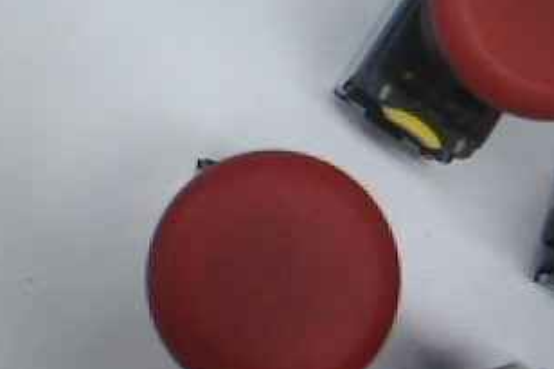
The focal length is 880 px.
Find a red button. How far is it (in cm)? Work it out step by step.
Location: (272, 272)
Endpoints: (148, 278), (398, 278)
Size in the image = 398 − 148 = 250 px
True size ≈ 3.8 cm
Depth = focal length × true size / size in the image = 880 × 3.8 / 250 = 13.4 cm
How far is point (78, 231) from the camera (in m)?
0.199
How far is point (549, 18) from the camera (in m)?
0.137
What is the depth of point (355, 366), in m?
0.133
